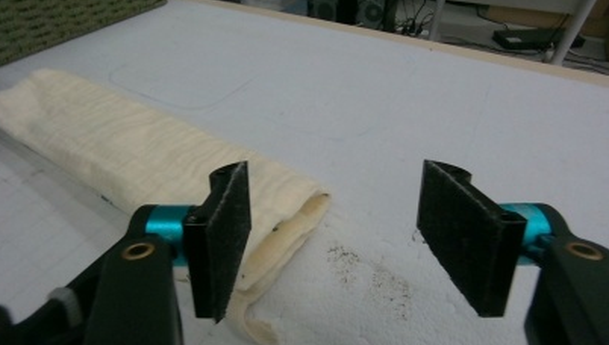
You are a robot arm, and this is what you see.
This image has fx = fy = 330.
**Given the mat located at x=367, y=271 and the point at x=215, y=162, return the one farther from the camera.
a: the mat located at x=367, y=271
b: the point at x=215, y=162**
b

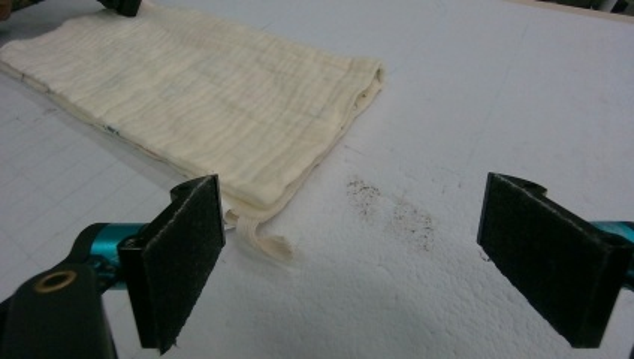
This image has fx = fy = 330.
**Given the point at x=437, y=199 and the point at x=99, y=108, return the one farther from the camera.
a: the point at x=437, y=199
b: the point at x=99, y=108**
b

